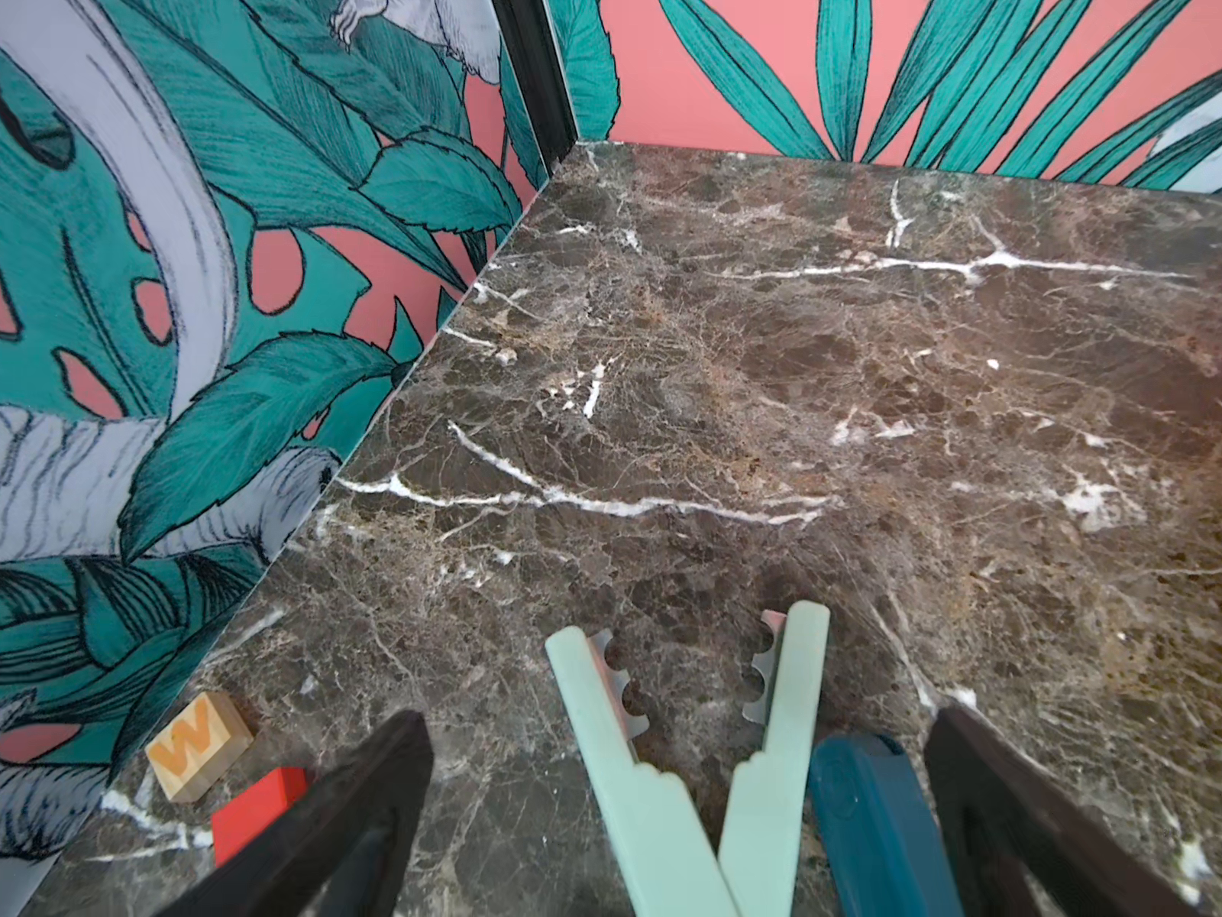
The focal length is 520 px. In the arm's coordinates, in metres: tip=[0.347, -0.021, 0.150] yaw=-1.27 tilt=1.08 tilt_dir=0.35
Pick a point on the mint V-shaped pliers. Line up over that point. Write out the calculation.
Mint V-shaped pliers: at (668, 801)
Where the gripper would land: (705, 783)
Error right in the image ≈ -0.013 m
Error up in the image ≈ -0.007 m
Image right, in the arm's axes = (cos(yaw), sin(yaw)) = (cos(-1.27), sin(-1.27)) = (0.296, -0.955)
Image up, in the arm's axes = (-sin(yaw), cos(yaw)) = (0.955, 0.296)
Move = error right × image right + error up × image up = -0.013 × (0.296, -0.955) + (-0.007) × (0.955, 0.296) = (-0.011, 0.010) m
Target = tip + move = (0.347, -0.021) + (-0.011, 0.010) = (0.336, -0.011) m
Length of the move = √((-0.011)² + 0.010²) = 0.015 m
Lined up before the move (within 0.02 m)? 0.015 < 0.02, so yes
